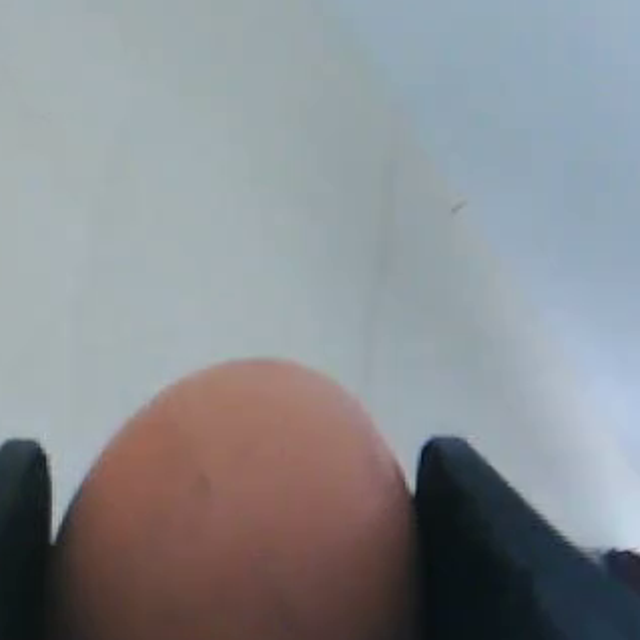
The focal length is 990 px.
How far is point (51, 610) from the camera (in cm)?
10.3
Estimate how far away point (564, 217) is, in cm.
75.3
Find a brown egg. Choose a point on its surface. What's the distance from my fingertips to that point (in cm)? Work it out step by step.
Where the fingertips would meet: at (235, 509), depth ≈ 12.0 cm
Brown egg: at (231, 630), depth ≈ 9.2 cm
Forward = object depth − fingertip depth = 9.2 − 12.0 = -2.8 cm
Right of the fingertips ≈ 0.0 cm
Down from the fingertips ≈ 0.4 cm
Total distance = √(forward² + right² + down²) = √((-2.8)² + 0.0² + 0.4²) = 2.8 cm
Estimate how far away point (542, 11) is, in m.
0.58
